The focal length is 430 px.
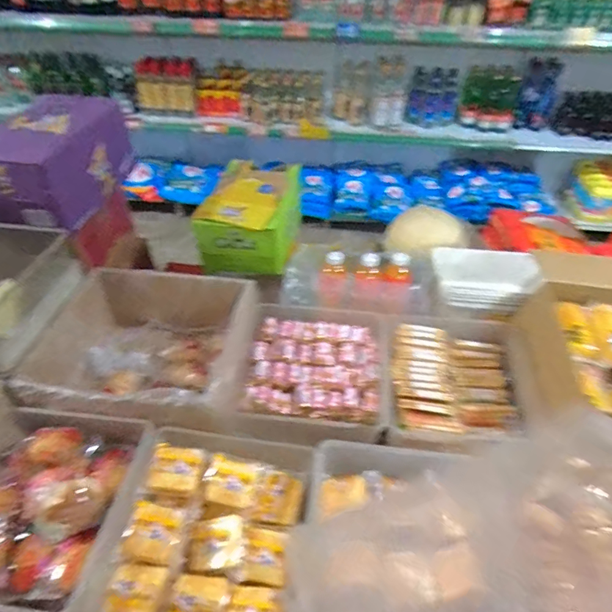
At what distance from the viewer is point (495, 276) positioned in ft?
3.740

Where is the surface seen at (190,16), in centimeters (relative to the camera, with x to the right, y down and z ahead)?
(-49.1, -123.6, 185.3)

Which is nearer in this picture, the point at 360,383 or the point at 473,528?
the point at 473,528

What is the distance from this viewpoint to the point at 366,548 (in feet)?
2.186

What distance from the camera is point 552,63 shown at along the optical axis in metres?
1.867

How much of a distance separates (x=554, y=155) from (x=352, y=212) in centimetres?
102.6

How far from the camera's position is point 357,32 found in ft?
6.181

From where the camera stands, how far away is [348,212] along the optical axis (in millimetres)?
2350

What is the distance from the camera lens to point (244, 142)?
86.58 inches

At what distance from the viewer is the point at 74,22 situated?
5.607 ft

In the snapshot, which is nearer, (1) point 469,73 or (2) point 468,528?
(2) point 468,528

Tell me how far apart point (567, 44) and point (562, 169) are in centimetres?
60.9

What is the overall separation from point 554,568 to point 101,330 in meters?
0.976

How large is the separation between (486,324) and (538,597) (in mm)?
564

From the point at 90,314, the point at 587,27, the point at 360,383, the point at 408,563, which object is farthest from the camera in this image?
the point at 587,27

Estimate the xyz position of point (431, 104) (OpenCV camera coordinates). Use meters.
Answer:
(0.597, -0.957, 2.066)

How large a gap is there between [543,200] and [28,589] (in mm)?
2475

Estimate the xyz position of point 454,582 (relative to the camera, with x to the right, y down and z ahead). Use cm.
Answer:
(21.5, 40.0, 62.8)

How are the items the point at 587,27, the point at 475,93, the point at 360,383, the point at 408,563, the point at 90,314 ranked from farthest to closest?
the point at 475,93, the point at 587,27, the point at 90,314, the point at 360,383, the point at 408,563

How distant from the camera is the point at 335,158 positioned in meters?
2.274

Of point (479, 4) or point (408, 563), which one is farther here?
point (479, 4)

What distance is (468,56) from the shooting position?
191.8cm

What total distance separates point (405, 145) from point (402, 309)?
1499 millimetres
